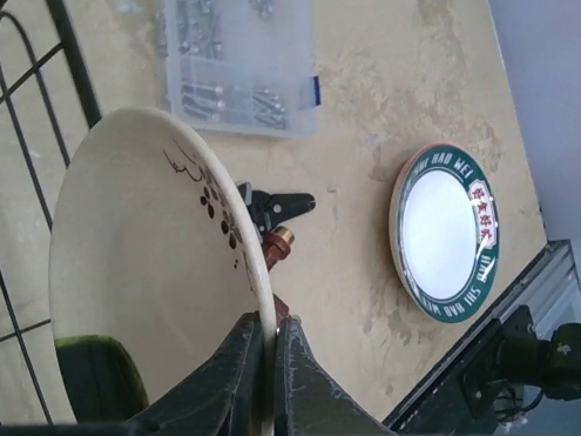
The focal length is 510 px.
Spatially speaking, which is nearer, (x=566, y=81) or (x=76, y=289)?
(x=76, y=289)

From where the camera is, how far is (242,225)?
0.139m

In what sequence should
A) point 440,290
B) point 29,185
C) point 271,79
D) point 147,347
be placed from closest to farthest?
point 147,347 < point 29,185 < point 271,79 < point 440,290

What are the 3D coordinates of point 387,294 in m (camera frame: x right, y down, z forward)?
(0.110, 0.086, 0.566)

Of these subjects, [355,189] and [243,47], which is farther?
[355,189]

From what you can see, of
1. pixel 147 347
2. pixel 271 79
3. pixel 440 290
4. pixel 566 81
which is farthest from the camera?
pixel 566 81

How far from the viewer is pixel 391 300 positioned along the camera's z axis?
22.42 inches

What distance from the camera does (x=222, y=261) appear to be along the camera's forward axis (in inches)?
6.66

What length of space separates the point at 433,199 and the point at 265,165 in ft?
0.723

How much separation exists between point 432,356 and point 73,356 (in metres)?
0.495

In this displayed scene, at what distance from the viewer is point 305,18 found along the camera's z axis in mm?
463

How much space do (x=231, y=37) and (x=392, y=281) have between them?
0.311 metres

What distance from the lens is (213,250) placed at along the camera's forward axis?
6.76 inches

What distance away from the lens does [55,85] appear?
1.175ft

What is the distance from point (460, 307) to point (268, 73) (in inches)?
13.51

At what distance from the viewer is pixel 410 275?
1.740 feet

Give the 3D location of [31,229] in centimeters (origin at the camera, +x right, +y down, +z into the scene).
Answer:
(-17.4, 0.8, 34.0)

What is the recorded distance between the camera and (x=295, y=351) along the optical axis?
0.109 m

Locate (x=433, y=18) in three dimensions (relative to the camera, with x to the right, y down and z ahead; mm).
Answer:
(186, -259, 665)

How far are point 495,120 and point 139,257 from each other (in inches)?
26.88

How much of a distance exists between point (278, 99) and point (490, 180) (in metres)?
0.415

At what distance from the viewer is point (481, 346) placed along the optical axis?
2.181ft
